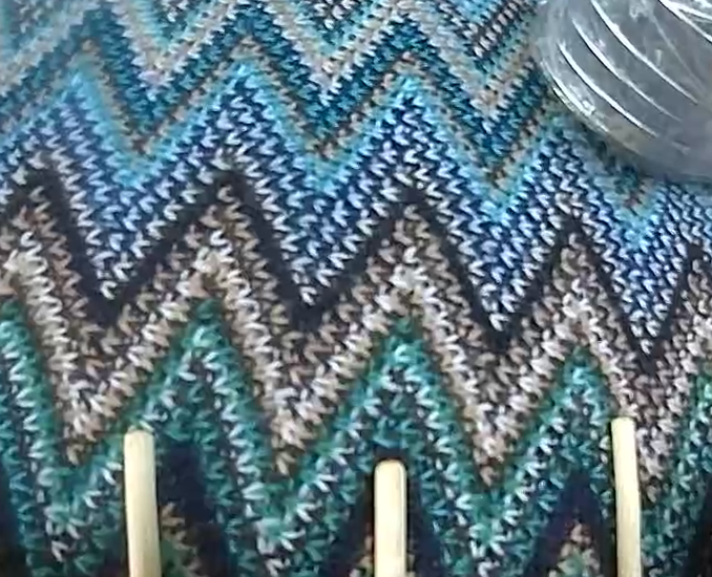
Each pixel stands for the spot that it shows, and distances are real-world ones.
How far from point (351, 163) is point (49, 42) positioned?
0.091 meters

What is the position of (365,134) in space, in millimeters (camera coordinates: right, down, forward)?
(2, -39, 160)

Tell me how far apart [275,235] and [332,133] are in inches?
1.32

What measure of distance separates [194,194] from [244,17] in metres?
0.064

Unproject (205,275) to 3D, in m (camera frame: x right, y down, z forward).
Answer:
(-0.031, -0.004, 0.134)

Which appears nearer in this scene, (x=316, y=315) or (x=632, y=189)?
(x=316, y=315)

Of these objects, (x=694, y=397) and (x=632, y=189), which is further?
(x=632, y=189)

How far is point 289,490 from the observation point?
11.8 centimetres

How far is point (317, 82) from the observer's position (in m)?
0.164

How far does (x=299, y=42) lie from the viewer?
6.71 inches

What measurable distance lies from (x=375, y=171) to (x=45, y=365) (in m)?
0.086

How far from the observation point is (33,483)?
4.24 inches

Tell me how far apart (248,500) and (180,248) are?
0.181 ft

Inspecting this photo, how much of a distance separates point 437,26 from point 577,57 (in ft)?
0.142

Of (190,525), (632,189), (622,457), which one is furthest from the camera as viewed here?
(632,189)

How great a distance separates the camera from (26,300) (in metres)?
0.122

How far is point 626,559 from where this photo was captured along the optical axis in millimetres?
122

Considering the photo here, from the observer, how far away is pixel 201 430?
4.71 inches

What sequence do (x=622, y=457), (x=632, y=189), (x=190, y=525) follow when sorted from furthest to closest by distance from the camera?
(x=632, y=189)
(x=622, y=457)
(x=190, y=525)

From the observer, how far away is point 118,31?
16.1 centimetres

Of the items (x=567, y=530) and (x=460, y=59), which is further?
(x=460, y=59)

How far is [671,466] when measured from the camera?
0.138 metres

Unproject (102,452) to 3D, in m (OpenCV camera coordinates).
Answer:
(-0.049, 0.029, 0.113)
